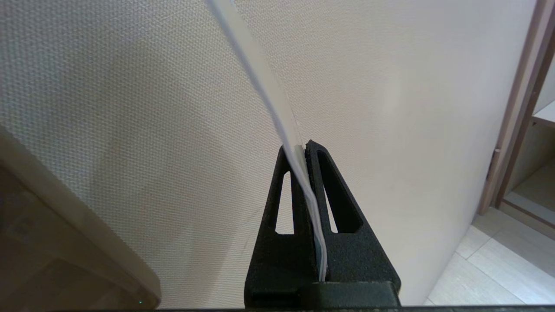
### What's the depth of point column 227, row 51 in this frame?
Looks like 15.9 cm.

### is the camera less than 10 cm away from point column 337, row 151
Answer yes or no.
No

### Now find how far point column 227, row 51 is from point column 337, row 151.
roughly 15.2 cm

